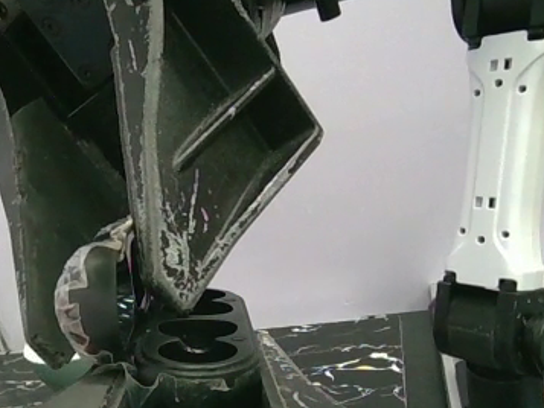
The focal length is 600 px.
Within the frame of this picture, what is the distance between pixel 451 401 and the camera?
1.934ft

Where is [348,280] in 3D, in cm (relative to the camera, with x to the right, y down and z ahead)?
(10.7, 11.1, 86.1)

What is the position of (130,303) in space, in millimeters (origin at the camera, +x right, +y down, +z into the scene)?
(-26, 19, 108)

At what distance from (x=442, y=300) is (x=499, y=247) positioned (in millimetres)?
64

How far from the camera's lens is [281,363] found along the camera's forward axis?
0.120m

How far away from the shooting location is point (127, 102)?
142 millimetres

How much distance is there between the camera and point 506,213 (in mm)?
477

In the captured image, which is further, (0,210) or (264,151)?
(0,210)

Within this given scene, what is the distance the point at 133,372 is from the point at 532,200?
43.3cm

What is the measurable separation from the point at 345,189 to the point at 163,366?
73.6 centimetres

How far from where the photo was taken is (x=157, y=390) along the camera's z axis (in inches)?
3.77

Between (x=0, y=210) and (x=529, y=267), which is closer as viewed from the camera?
(x=529, y=267)

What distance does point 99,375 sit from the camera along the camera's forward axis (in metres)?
0.107

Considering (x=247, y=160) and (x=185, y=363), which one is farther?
(x=247, y=160)

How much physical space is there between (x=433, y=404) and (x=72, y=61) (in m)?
0.529

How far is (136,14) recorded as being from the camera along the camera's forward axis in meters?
0.148

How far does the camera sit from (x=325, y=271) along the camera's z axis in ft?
2.821

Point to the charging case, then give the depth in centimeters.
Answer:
[198,358], 11.0 centimeters
